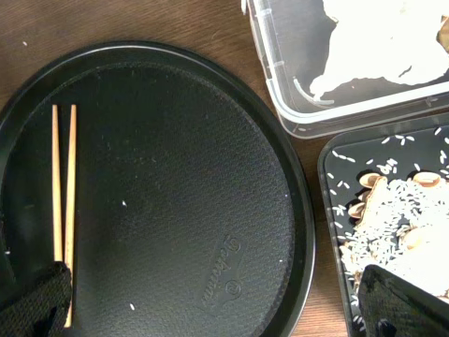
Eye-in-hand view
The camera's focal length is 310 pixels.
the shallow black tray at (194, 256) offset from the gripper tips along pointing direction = 16.0 cm.
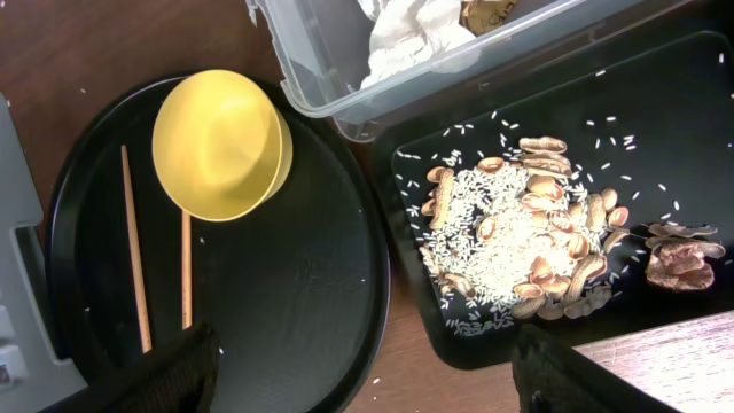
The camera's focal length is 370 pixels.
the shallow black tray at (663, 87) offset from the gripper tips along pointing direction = 20.3 cm.
